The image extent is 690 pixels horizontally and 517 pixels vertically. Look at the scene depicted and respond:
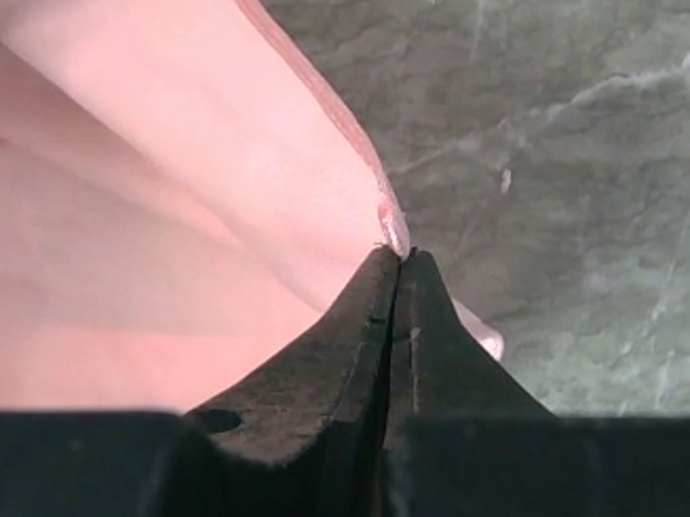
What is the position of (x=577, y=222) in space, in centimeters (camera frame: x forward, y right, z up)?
(31.1, 8.9, 1.4)

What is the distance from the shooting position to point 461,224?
0.326 meters

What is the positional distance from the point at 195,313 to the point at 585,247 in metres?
0.173

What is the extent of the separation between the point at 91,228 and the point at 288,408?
1.069ft

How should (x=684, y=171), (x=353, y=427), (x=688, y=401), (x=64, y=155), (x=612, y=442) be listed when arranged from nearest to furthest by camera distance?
(x=612, y=442) → (x=353, y=427) → (x=684, y=171) → (x=688, y=401) → (x=64, y=155)

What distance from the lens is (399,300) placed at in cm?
11.9

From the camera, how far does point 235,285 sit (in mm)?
371

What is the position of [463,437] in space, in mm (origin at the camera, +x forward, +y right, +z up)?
(34, 5, -7)

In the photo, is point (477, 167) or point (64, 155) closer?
point (477, 167)

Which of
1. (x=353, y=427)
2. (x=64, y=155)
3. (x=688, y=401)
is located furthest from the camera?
(x=64, y=155)

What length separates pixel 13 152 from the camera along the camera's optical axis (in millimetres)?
391

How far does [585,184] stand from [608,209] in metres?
0.013

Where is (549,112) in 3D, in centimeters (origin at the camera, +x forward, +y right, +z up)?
(30.5, 7.7, 5.5)

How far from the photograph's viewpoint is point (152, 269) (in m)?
0.383

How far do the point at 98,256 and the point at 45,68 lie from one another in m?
0.086

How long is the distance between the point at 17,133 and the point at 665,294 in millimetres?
288

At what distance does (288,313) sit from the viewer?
0.364m

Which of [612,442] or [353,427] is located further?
[353,427]

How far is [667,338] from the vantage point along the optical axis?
1.018 feet

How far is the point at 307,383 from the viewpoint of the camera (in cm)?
9.0

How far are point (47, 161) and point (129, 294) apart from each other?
0.071 m

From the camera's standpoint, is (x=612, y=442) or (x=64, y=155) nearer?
(x=612, y=442)

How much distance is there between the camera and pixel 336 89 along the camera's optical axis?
12.95 inches
